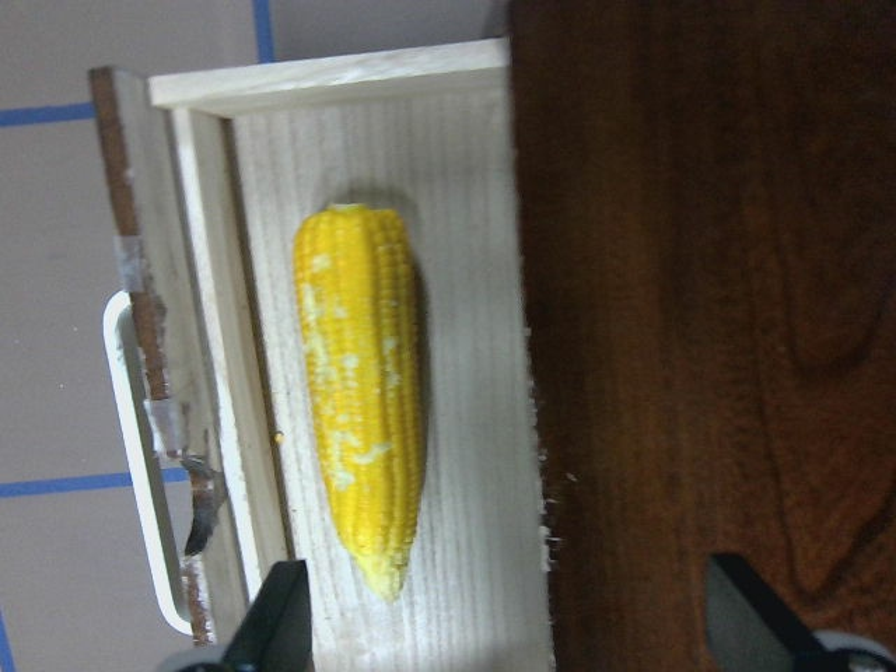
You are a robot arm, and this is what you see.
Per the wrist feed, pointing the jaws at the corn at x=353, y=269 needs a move up.
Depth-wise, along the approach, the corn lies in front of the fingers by 11 centimeters.
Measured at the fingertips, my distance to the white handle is 20 centimeters.
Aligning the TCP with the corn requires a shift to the left.
